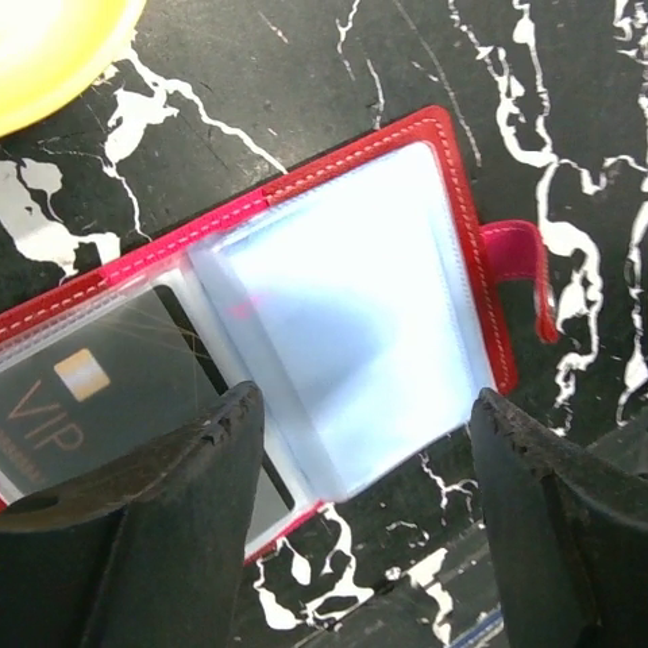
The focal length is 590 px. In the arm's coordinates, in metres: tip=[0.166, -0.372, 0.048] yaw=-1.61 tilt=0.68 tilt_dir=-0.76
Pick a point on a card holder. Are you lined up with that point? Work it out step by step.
Card holder: pixel (315, 293)
Going straight down, the gripper lands at: (326, 362)
Error right in the picture ≈ -0.003 m
Error up in the picture ≈ 0.022 m
Picture right, in the arm's axes = (cos(yaw), sin(yaw)) = (cos(-1.61), sin(-1.61)) = (-0.039, -0.999)
Picture up, in the arm's axes = (-sin(yaw), cos(yaw)) = (0.999, -0.039)
Move = error right × picture right + error up × picture up = -0.003 × (-0.039, -0.999) + 0.022 × (0.999, -0.039) = (0.022, 0.002) m
Target = tip + move = (0.166, -0.372) + (0.022, 0.002) = (0.188, -0.370) m
Distance to move = √(0.022² + 0.002²) = 0.022 m
Lined up (within 0.02 m)? 0.022 ≥ 0.02, so no
